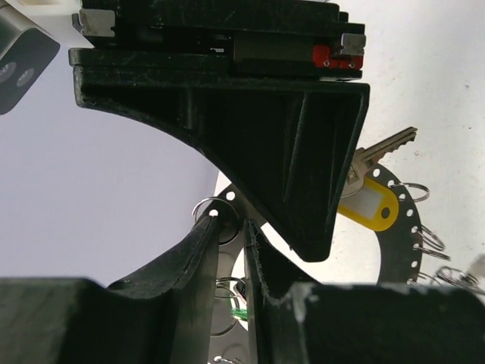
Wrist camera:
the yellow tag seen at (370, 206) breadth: 2.0 cm
